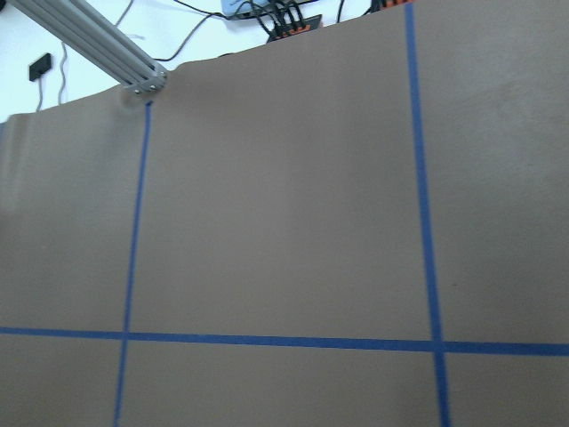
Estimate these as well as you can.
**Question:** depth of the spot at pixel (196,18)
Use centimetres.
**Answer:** 83.5 cm.

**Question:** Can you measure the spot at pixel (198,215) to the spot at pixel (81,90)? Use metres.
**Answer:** 0.585 m.

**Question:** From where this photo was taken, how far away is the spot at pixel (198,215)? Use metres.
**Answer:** 0.550 m.

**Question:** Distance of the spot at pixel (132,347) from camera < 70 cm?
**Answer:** Yes.

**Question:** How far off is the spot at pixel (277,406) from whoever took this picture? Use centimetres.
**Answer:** 43.3 cm.

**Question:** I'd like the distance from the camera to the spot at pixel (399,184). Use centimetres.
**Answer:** 44.5 cm.

